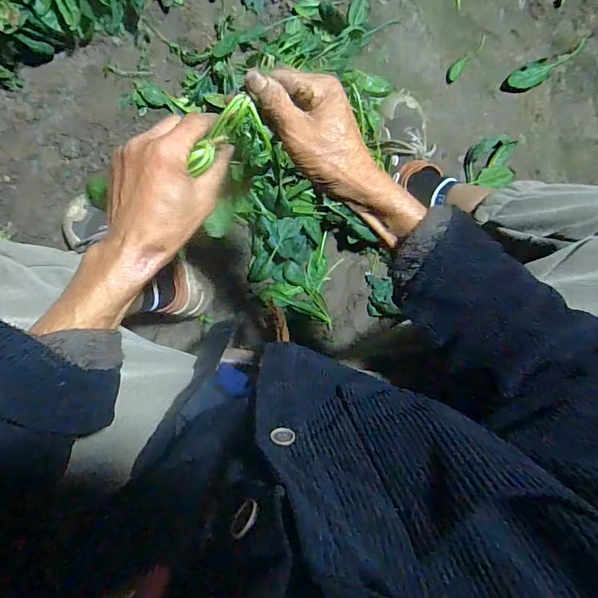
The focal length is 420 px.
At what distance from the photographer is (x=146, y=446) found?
1.251 feet

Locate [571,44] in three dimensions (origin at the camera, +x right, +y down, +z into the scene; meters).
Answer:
(0.537, -0.506, 0.801)

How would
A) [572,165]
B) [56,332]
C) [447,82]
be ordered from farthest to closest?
[572,165] → [447,82] → [56,332]

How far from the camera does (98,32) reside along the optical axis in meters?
0.59

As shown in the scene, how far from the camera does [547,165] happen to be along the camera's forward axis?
2.784 feet

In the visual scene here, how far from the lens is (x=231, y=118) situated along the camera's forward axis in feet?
1.01

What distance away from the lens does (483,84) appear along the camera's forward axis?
793 millimetres

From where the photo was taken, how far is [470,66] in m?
0.78

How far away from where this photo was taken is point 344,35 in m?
0.65

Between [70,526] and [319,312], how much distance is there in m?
0.47

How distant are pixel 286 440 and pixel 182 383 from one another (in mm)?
170

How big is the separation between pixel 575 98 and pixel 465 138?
10.68 inches

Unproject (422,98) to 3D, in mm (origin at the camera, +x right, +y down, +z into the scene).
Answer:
(225, -372, 745)

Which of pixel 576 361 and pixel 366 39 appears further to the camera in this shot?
pixel 366 39

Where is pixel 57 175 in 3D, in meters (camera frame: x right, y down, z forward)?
(-0.376, -0.194, 0.612)

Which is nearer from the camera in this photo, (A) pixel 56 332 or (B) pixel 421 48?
(A) pixel 56 332

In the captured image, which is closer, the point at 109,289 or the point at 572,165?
the point at 109,289

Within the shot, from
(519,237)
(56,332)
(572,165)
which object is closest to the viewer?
(56,332)

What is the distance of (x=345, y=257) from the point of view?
0.73 metres

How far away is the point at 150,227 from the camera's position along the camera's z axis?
0.938 ft

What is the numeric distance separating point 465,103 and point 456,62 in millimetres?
84

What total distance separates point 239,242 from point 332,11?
40.2 centimetres

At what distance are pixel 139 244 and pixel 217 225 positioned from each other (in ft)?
0.35
